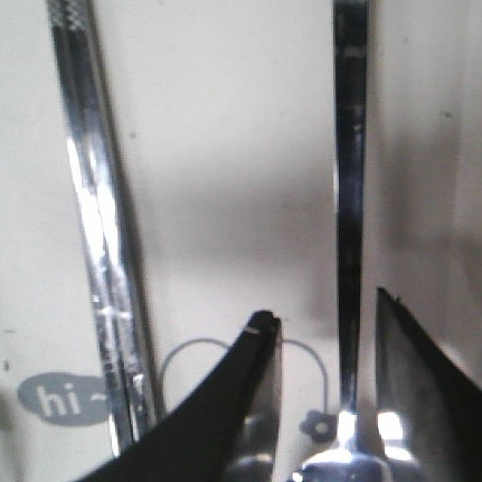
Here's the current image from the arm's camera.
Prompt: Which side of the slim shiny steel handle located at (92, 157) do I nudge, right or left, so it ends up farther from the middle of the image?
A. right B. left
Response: A.

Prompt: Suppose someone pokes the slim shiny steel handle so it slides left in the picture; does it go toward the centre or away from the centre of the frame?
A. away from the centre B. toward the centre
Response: A.

